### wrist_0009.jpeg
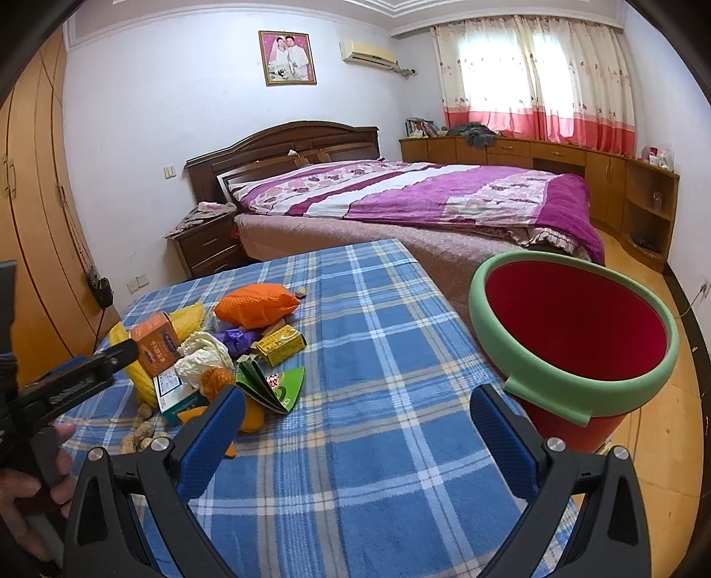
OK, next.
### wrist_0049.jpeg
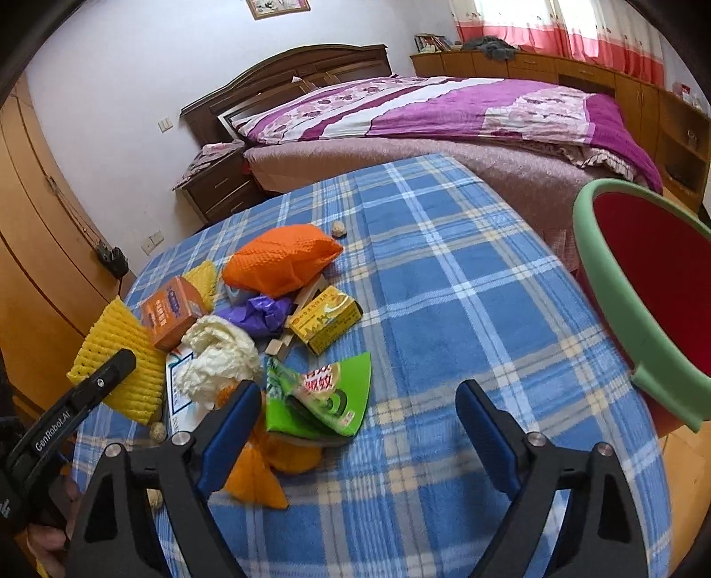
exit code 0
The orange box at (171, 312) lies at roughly 0.18 metres from the camera.
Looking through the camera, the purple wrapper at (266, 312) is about 0.18 metres away.
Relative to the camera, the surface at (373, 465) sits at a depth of 0.12 metres.
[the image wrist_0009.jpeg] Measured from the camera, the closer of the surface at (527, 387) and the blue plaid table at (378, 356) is the surface at (527, 387).
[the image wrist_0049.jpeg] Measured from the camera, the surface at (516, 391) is 0.12 metres away.
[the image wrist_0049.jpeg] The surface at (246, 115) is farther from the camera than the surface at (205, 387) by 1.32 metres.
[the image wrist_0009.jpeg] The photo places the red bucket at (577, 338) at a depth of 0.30 metres.
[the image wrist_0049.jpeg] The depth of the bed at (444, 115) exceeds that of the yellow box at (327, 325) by 0.45 metres.
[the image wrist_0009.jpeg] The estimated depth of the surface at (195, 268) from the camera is 1.55 metres.
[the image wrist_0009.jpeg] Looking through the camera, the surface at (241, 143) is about 1.74 metres away.
